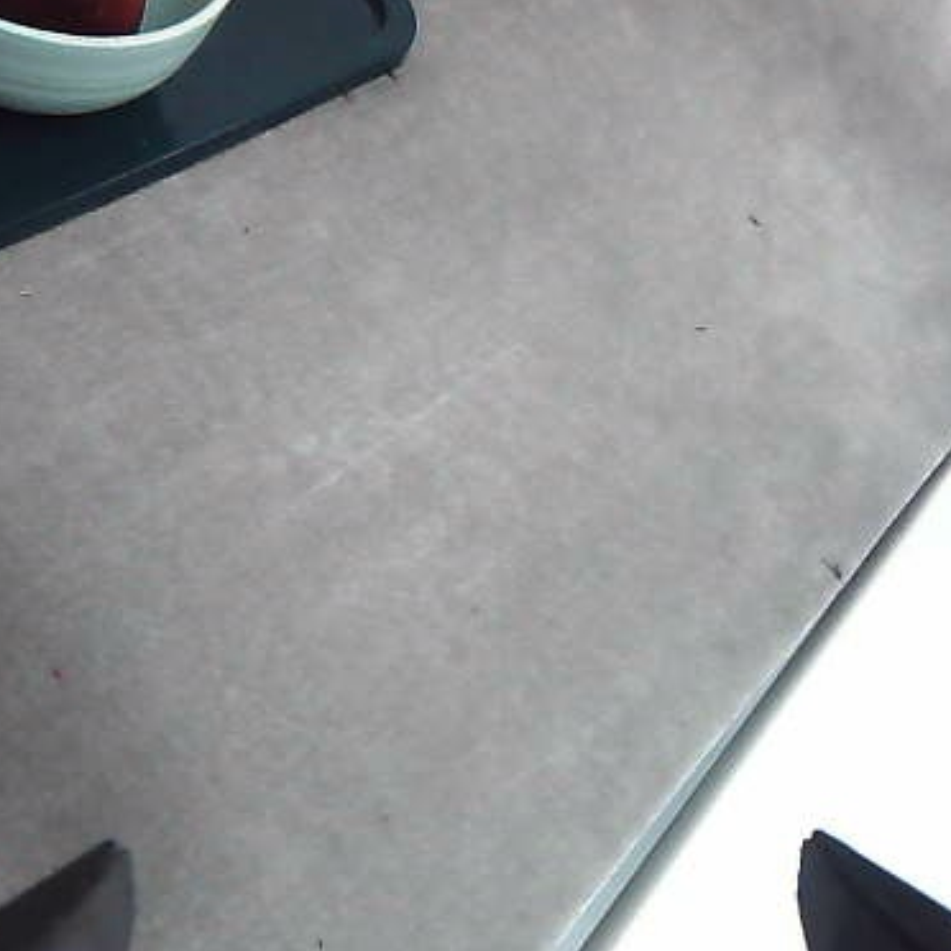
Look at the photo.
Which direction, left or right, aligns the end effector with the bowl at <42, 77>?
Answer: left
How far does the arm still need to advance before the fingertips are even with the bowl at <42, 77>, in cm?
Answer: 24.1
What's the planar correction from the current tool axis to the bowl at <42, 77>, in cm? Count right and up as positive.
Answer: [-11.7, 9.0]
